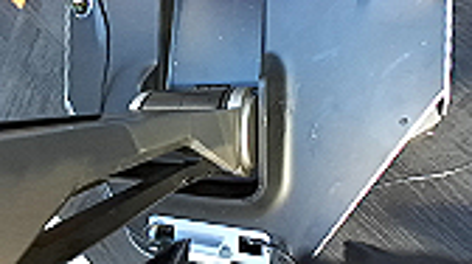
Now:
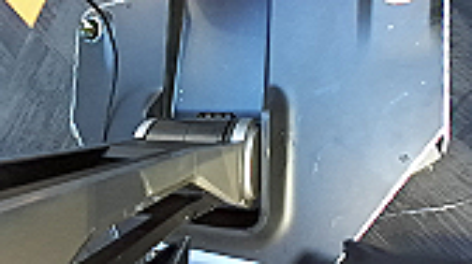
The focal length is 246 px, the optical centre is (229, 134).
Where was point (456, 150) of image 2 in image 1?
[456, 118]
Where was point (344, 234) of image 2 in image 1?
[342, 200]
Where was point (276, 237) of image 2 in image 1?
[275, 206]
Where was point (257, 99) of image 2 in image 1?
[254, 69]
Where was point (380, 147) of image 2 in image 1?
[379, 112]
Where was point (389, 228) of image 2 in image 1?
[386, 197]
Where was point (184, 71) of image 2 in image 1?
[178, 44]
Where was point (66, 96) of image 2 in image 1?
[60, 80]
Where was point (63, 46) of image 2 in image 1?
[54, 26]
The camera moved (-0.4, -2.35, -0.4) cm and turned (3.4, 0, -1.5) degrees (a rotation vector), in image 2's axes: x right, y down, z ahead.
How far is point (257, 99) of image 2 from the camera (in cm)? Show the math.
In image 1: (254, 69)
Lens distortion: small
Without the rotation = (254, 69) rotated by (-3.4, 0, 1.5) degrees = (255, 85)
Parallax in y = 85 − 99 = -14 px
Pixels from centre = 85 − 134 = -49 px
Depth = (focal length × move down − pixels from centre × move ahead) / parallax = (246 × (-2.35) − (-49) × (-0.4)) / (-14) = (-578.1 − 19.6) / (-14) = -597.7 / (-14) = 42.7 cm
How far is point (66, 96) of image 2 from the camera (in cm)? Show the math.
In image 1: (60, 80)
Lens distortion: small
Without the rotation = (60, 80) rotated by (-3.4, 0, 1.5) degrees = (63, 91)
Parallax in y = 91 − 96 = -5 px, too small to triangulate
Depth by eye ≈ 92.6 cm
